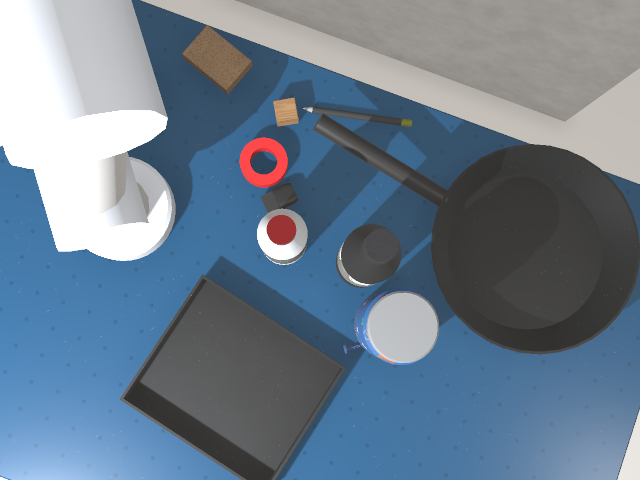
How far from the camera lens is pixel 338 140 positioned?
33.67 inches

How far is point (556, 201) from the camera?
3.017 feet

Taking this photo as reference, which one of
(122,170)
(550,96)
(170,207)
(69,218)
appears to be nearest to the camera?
(122,170)

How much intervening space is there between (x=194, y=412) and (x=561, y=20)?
0.921m

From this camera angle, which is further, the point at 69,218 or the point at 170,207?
the point at 170,207

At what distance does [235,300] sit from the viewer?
2.948 ft

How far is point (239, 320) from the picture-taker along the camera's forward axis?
2.941 ft

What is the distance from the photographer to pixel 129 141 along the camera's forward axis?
0.459 meters

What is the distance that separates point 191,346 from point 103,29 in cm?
54.2

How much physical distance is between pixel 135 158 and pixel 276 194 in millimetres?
167

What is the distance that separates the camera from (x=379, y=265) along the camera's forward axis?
72.1cm

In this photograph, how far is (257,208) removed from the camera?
2.994ft

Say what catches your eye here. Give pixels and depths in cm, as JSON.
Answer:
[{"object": "bottle", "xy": [368, 256], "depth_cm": 68.5}, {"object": "pan", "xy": [523, 242], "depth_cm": 91.4}]

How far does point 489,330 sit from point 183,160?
1.347 feet

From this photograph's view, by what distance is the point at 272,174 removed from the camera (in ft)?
2.945

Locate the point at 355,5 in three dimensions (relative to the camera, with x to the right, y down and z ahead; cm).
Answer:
(7.3, -48.2, 157.5)

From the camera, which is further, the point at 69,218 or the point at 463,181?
the point at 463,181

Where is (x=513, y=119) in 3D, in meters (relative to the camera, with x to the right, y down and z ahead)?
(0.450, -0.280, 1.781)
